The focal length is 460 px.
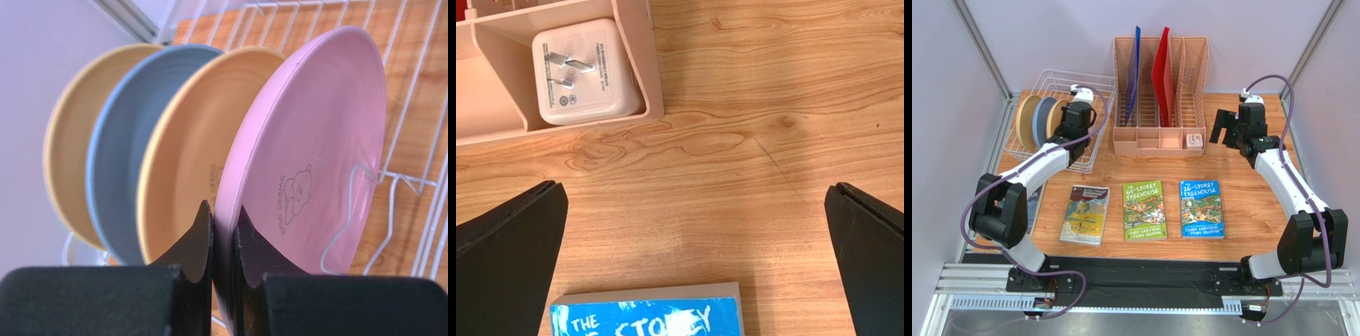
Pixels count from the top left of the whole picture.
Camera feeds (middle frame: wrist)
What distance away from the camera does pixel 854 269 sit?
0.124m

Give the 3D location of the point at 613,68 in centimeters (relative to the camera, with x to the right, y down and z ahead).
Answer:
(-3.8, -5.7, 25.8)

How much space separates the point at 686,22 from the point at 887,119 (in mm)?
151

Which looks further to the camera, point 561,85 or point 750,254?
point 750,254

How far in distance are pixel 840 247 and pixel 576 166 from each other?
0.762 feet

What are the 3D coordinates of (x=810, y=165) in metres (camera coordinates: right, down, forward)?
(0.088, -0.001, 0.302)

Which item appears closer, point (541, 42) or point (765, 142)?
point (541, 42)

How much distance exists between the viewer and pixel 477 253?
0.095 meters

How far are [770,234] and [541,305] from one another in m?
0.203

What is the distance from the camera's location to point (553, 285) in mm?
340

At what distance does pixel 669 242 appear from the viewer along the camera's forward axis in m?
0.322

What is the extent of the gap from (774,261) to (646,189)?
100 millimetres

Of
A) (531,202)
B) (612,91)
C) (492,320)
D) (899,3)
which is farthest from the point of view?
(899,3)

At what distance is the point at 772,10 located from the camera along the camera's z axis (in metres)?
0.302

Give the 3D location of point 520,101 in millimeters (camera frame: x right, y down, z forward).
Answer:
(-99, -42, 282)

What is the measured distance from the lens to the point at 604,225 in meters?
0.330

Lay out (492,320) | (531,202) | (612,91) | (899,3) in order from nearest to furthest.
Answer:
(492,320) → (531,202) → (612,91) → (899,3)

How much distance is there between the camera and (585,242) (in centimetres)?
33.4

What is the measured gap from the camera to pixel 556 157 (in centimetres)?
33.5

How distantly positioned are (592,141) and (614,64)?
0.085m

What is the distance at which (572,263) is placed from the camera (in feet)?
1.103

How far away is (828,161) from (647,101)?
4.99 inches

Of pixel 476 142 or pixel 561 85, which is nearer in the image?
pixel 561 85
